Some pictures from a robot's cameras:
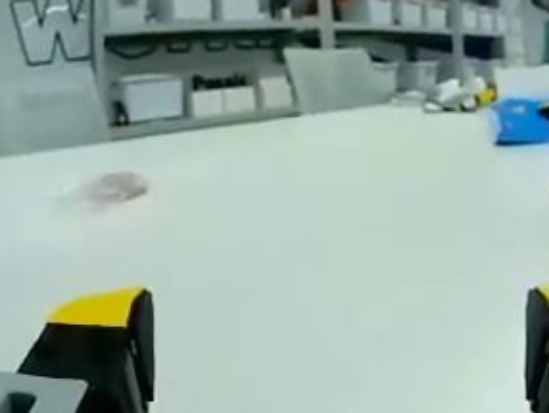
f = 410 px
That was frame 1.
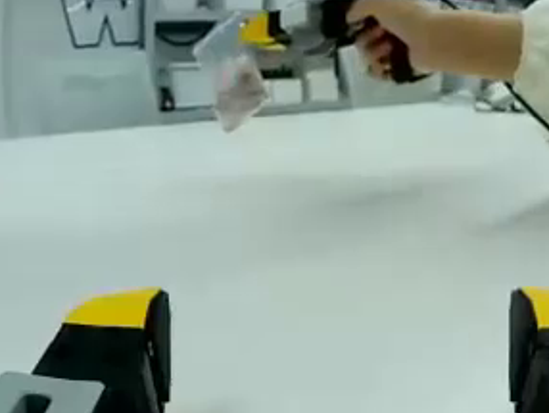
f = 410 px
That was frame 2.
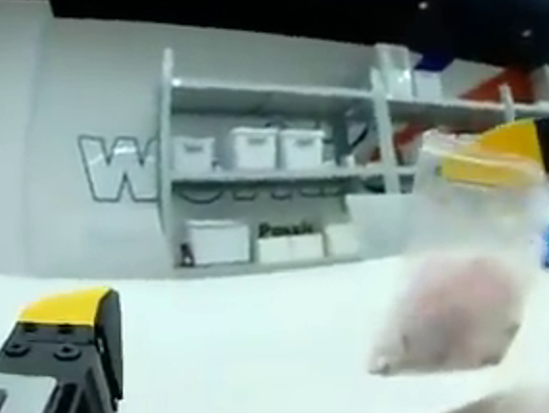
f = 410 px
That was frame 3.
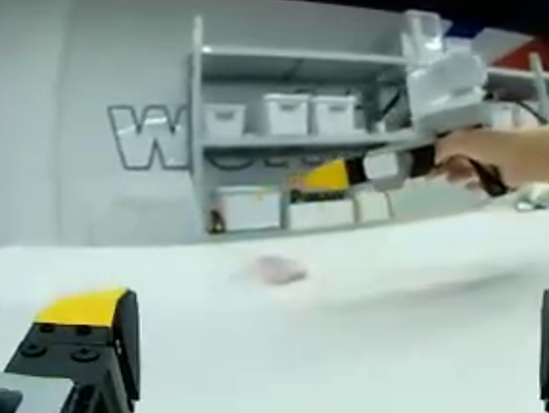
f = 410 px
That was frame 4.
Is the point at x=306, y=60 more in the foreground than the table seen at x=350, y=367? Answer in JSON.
{"estimate": false}

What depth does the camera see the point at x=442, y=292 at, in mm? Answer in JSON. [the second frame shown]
{"estimate_mm": 209}

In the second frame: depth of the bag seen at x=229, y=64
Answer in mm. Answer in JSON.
{"estimate_mm": 422}

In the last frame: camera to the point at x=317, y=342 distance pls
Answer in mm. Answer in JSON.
{"estimate_mm": 280}

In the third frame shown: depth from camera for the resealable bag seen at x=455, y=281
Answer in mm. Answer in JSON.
{"estimate_mm": 147}

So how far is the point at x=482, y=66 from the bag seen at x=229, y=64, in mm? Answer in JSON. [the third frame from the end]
{"estimate_mm": 263}

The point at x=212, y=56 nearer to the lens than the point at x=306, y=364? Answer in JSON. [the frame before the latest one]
{"estimate": false}

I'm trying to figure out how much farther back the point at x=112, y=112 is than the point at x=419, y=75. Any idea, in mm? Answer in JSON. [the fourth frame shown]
{"estimate_mm": 2443}

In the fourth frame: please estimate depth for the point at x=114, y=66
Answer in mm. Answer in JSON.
{"estimate_mm": 2811}

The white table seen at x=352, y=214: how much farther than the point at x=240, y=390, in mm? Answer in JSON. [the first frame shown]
{"estimate_mm": 212}

